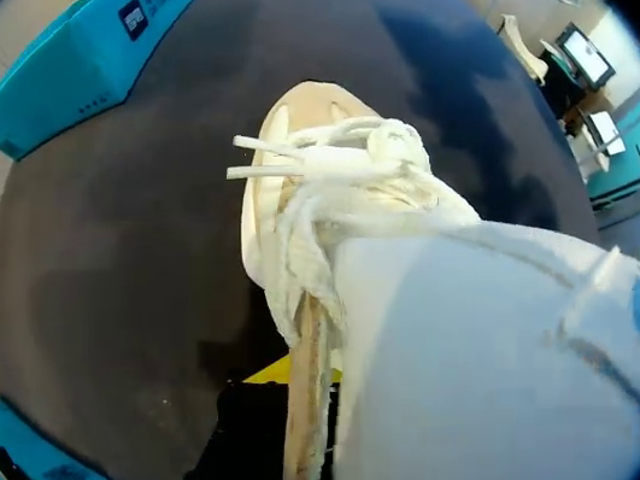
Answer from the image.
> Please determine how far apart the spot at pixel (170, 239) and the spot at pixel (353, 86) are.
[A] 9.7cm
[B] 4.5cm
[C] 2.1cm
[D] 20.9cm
D
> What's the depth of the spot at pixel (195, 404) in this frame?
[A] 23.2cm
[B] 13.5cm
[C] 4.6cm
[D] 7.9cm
B
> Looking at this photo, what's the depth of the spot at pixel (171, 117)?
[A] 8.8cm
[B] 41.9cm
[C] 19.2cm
C
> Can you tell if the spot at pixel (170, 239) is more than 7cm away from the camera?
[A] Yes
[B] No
A
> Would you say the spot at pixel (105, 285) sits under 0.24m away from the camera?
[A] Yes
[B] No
A
